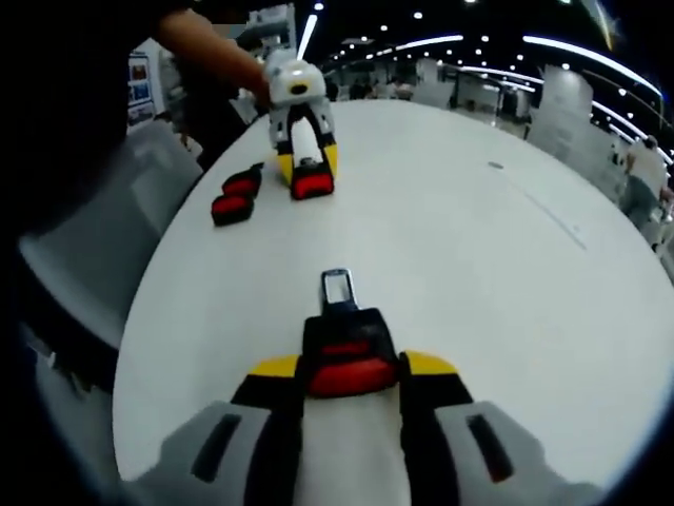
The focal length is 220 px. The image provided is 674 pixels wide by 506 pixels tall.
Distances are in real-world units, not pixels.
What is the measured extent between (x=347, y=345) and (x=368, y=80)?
641.0 centimetres

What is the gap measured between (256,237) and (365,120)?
25.66 inches

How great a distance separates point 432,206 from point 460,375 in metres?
0.193

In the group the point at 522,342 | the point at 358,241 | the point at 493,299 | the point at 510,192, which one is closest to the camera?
the point at 522,342

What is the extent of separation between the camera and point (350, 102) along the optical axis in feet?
4.071

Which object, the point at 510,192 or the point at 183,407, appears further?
the point at 510,192

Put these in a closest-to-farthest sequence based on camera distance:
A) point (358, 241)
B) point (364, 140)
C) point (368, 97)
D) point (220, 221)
point (358, 241), point (220, 221), point (364, 140), point (368, 97)

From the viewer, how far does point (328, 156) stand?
28.2 cm

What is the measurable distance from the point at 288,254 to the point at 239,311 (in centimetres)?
6.9

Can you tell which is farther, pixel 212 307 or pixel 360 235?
pixel 360 235

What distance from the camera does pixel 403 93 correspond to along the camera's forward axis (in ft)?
12.680

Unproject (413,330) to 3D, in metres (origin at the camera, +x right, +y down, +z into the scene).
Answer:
(0.046, 0.048, 0.139)

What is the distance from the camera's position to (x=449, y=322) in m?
0.140

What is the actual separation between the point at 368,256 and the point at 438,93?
5.273ft

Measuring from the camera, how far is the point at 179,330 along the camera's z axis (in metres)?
0.142

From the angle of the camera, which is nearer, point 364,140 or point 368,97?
point 364,140

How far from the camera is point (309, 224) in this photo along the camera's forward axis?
0.230 m

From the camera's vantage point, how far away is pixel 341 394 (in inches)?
3.92

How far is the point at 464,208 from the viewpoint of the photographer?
0.241 m

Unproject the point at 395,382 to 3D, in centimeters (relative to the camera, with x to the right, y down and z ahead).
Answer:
(2.7, 6.5, 10.1)

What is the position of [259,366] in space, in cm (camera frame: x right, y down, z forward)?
(-3.8, 4.9, 8.7)

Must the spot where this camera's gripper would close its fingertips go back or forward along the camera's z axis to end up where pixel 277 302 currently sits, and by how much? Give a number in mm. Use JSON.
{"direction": "forward", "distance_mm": 36}

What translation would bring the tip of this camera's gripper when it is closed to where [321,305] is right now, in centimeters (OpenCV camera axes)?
(-2.1, -2.8, 3.3)

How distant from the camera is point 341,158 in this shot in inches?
14.64

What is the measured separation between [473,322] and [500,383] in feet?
0.168

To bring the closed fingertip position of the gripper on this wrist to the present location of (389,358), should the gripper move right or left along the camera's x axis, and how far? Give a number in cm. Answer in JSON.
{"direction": "right", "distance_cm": 1.9}

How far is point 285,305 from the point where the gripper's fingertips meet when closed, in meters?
0.065
